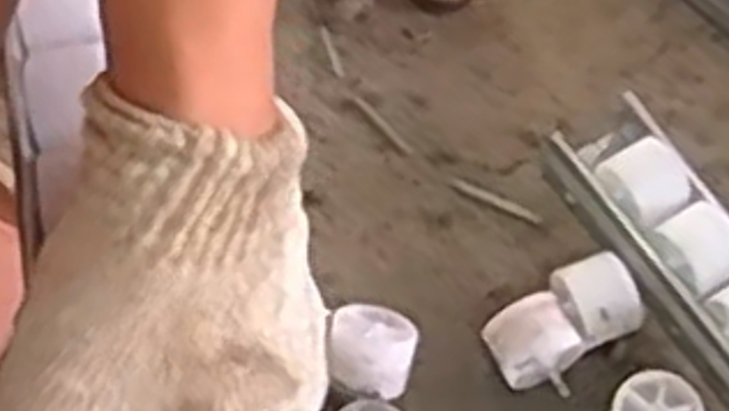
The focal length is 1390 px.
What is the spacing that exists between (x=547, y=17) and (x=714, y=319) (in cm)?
18.0

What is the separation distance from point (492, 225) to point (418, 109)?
66mm

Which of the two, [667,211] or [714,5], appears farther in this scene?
[714,5]

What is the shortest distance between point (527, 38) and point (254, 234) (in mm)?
343

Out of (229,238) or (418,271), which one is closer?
(229,238)

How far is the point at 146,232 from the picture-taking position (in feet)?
1.08

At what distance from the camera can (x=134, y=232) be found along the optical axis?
13.01 inches

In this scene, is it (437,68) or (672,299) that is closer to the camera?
(672,299)

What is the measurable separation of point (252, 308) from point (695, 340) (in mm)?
276

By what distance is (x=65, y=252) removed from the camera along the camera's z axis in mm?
335

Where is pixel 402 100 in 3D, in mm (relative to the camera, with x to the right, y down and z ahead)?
(17, -48, 637)

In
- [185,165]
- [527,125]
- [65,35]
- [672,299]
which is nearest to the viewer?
[185,165]

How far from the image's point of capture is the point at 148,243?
1.085ft

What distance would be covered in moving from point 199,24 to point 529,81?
33.8 centimetres

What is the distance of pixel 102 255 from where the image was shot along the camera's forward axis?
332 mm

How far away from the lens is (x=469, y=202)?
2.015 feet

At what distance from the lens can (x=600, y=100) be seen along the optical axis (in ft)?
2.10

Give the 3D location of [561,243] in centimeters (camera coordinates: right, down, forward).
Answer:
(8.5, 1.6, 60.4)

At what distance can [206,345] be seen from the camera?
344mm

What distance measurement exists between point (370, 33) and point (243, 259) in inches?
12.92

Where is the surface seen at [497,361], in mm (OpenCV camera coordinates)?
(53, 62, 557)

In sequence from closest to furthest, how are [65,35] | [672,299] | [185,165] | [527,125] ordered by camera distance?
[185,165] < [65,35] < [672,299] < [527,125]

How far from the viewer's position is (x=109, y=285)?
0.33 m
